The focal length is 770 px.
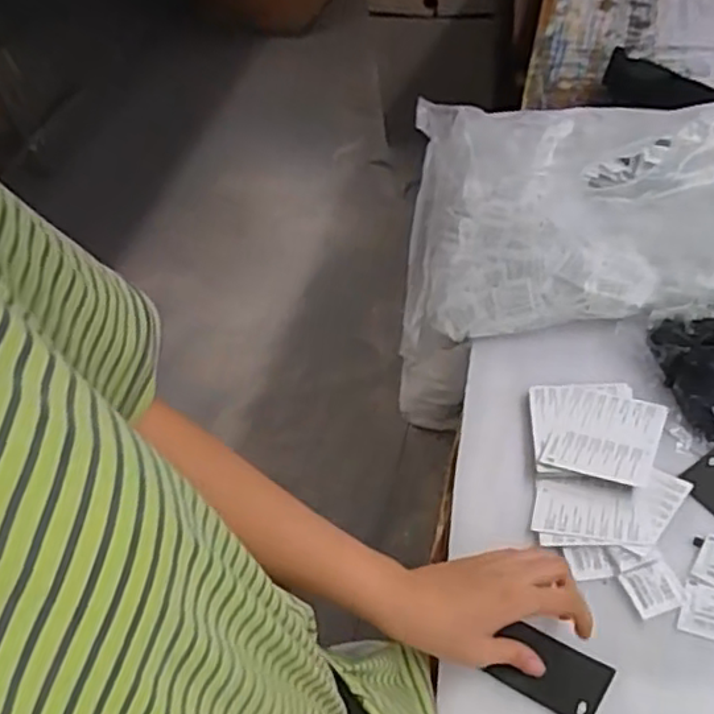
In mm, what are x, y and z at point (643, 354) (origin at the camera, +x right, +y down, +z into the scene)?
(269, -2, 711)

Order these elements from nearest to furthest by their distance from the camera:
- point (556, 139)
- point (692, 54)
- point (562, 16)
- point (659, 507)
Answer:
1. point (659, 507)
2. point (556, 139)
3. point (692, 54)
4. point (562, 16)

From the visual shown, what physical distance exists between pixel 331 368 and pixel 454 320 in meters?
1.118

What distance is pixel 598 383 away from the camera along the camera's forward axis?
0.698m

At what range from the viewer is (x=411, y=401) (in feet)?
5.267

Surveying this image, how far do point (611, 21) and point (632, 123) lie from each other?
0.466m

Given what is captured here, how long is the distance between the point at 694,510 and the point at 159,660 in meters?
0.504

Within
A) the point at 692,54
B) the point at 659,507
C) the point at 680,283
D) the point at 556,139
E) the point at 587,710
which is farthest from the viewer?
the point at 692,54

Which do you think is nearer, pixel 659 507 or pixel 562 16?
pixel 659 507

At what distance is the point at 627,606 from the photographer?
0.554m

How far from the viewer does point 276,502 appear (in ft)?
1.563

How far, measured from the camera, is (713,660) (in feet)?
1.710

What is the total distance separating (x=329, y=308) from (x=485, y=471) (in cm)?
144.0

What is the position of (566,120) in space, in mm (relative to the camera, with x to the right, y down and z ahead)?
(247, -274, 915)

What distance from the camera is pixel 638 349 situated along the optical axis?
28.17 inches

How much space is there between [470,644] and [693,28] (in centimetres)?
106.4

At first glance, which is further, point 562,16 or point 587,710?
point 562,16

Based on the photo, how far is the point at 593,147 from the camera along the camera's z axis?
2.855 ft

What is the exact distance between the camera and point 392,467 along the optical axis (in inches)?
64.10

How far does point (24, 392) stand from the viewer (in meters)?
0.224

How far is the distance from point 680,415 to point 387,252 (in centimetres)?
149.5

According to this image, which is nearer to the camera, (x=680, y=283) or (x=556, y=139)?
(x=680, y=283)

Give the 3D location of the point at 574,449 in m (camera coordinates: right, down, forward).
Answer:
(0.188, 0.080, 0.649)
